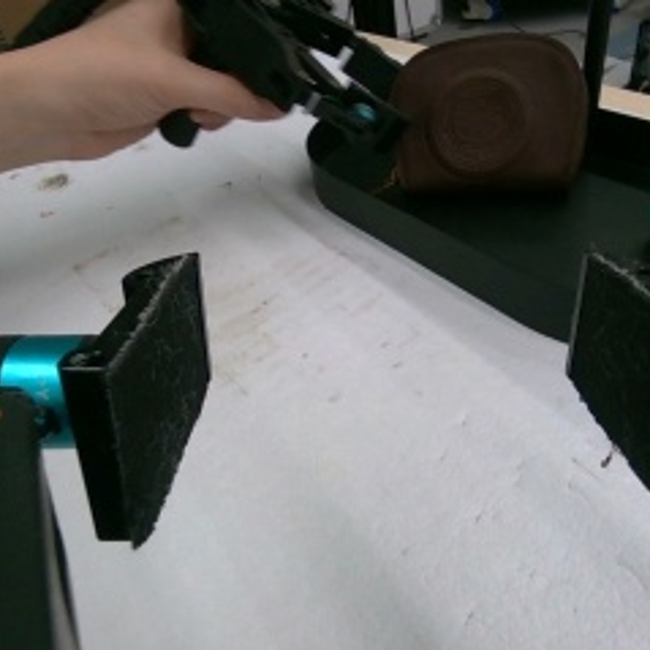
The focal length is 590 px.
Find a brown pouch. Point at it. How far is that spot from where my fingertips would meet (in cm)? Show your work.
Where the fingertips would meet: at (388, 360), depth ≈ 11.2 cm
Brown pouch: at (488, 93), depth ≈ 31.6 cm
Forward = object depth − fingertip depth = 31.6 − 11.2 = 20.4 cm
Right of the fingertips ≈ 7.0 cm
Down from the fingertips ≈ -13.1 cm
Distance = √(forward² + right² + down²) = √(20.4² + 7.0² + (-13.1)²) = 25.2 cm
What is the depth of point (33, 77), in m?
0.285
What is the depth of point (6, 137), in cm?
29.9
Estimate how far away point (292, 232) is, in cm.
35.9
